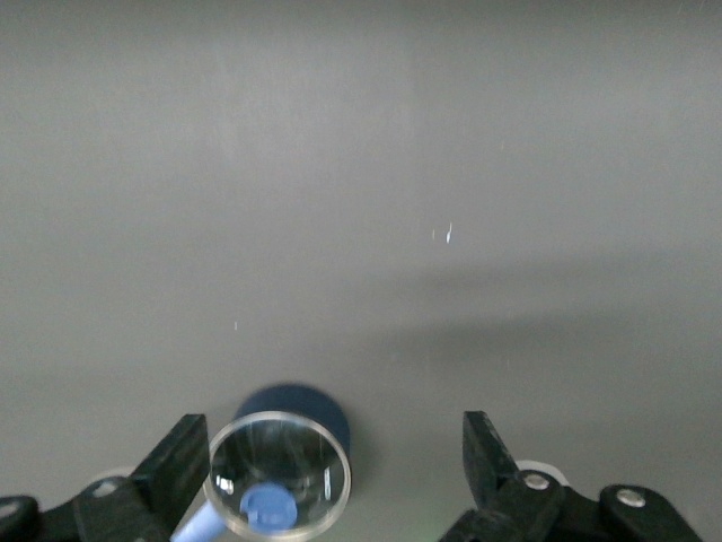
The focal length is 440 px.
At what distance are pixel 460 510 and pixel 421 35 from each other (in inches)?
24.23

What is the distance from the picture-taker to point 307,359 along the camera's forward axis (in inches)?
22.15

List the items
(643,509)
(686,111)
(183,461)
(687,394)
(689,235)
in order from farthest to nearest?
(687,394) > (689,235) > (686,111) > (183,461) > (643,509)

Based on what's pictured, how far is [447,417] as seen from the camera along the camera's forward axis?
58.1 centimetres

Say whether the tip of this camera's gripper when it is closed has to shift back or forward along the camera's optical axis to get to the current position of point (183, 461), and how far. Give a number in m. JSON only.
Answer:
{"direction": "back", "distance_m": 0.034}

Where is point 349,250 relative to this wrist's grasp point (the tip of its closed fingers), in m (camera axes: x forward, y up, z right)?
(0.365, 0.093, -0.008)

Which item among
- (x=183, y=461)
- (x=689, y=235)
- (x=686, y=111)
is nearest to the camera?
(x=183, y=461)

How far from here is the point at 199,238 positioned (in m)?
0.526

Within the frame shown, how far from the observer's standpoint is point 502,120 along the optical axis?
1.618 ft

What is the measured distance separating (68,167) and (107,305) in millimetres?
170

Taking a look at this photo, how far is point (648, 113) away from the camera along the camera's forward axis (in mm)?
491

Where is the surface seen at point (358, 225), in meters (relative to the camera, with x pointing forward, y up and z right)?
(0.522, 0.060, -0.008)

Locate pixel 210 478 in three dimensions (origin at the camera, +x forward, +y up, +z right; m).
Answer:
(0.512, -0.238, -0.182)

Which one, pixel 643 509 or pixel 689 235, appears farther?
pixel 689 235

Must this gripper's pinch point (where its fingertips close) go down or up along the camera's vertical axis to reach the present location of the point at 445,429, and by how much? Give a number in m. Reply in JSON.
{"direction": "down", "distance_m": 0.144}

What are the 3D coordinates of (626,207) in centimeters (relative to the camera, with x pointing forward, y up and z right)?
(51.5, 8.1, 31.1)

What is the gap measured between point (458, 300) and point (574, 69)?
0.291 meters

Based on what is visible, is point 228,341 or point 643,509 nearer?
point 643,509

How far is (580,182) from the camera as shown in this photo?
0.509 meters

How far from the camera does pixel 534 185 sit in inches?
20.08

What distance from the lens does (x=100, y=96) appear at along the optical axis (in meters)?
0.489

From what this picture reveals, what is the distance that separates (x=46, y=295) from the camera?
544 mm

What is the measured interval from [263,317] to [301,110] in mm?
253

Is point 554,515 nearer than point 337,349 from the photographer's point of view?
Yes

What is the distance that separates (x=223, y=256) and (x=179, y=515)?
43.1cm

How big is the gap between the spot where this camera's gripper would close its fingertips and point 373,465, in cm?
47.8

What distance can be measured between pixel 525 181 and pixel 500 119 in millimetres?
77
